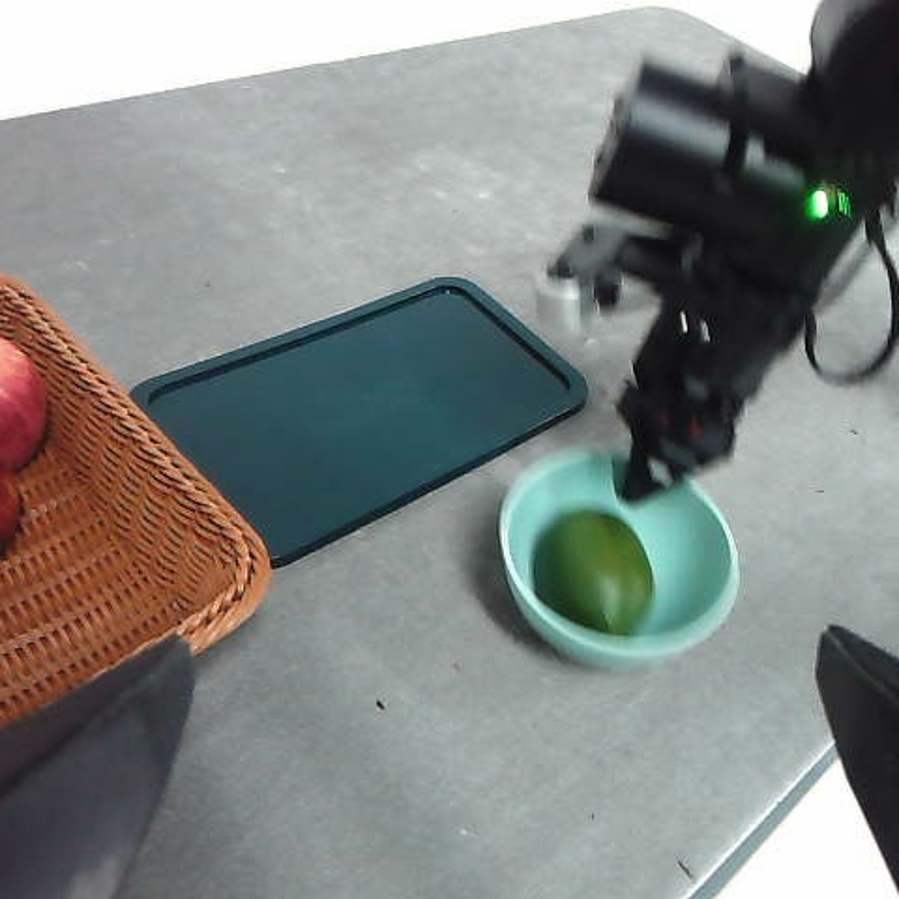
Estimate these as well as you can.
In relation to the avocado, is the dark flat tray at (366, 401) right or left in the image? Left
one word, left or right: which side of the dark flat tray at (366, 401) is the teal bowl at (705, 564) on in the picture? Right
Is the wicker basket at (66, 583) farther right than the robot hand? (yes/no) No
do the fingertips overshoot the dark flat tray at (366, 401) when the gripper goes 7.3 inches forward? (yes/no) No
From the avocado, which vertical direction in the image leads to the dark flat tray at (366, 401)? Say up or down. Up
